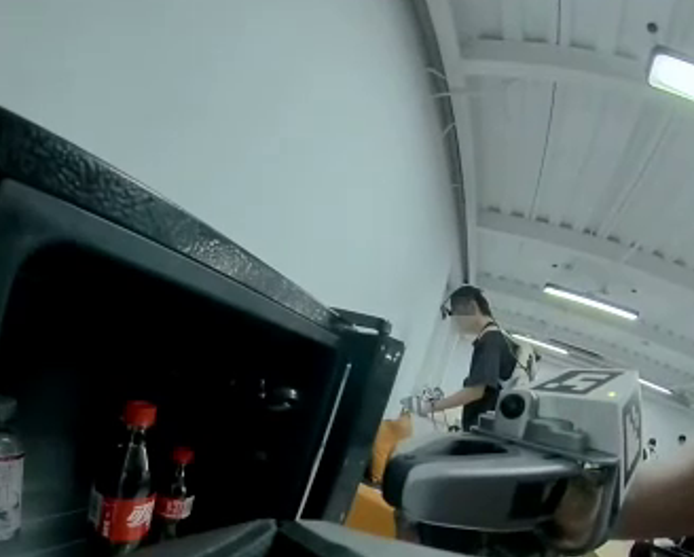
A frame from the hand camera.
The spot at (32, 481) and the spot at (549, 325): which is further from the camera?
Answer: spot at (549, 325)
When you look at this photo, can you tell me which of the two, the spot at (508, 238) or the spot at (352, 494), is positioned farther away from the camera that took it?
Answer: spot at (508, 238)
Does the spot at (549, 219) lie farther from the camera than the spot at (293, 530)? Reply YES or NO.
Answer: YES
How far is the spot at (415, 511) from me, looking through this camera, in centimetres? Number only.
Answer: 11.2
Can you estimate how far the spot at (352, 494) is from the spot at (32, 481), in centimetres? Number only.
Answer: 44.7
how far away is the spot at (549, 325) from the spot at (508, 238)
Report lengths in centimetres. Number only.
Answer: 246.2
